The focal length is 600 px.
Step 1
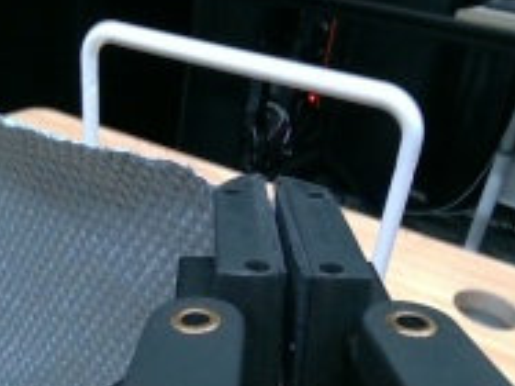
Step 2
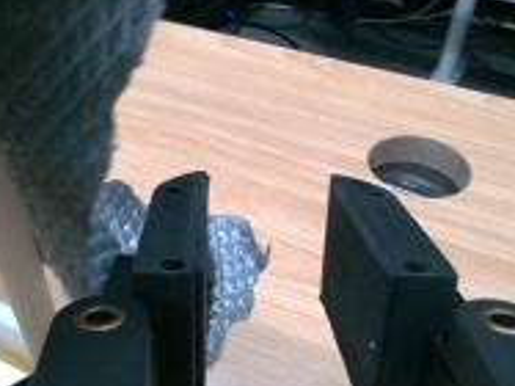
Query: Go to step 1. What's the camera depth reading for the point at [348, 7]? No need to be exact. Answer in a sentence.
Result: The point at [348, 7] lies at roughly 115 cm from the camera.
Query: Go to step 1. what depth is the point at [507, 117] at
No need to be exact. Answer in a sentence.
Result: In camera coordinates, the point at [507, 117] has a depth of 191 cm.
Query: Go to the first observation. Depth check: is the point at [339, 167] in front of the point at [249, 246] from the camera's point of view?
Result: No.
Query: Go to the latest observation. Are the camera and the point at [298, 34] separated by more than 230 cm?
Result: No.
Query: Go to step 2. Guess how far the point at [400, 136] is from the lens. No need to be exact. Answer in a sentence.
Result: The point at [400, 136] is at a depth of 32 cm.
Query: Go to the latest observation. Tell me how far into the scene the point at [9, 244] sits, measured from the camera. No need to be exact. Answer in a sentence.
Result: The camera is separated from the point at [9, 244] by 9 cm.
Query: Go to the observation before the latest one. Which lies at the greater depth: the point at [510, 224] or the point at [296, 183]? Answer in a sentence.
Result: Comparing the point at [296, 183] and the point at [510, 224], the more distant object is the point at [510, 224].
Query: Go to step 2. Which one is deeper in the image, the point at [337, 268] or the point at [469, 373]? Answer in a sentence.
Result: Of the point at [469, 373] and the point at [337, 268], the one farther from the camera is the point at [337, 268].
